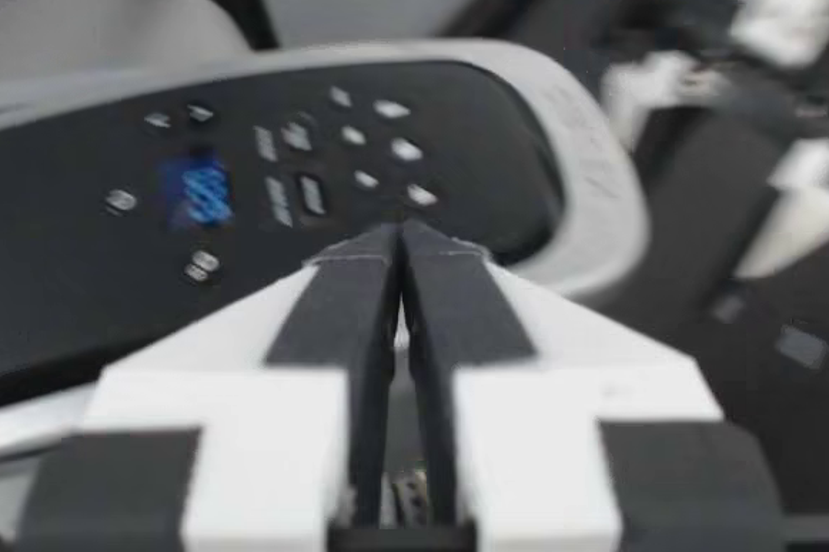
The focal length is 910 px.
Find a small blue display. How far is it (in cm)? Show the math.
Position in the image: (196, 180)
Edges: (164, 194), (229, 184)
Apparent size = √((229 − 164)² + (194 − 184)²) = 66 px
Physical size ≈ 1.8 cm
Depth = focal length × physical size ÷ apparent size = 910 × 1.8 ÷ 66 = 24.8 cm
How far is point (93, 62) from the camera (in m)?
0.29
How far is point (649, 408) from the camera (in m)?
0.06
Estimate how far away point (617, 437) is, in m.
0.06
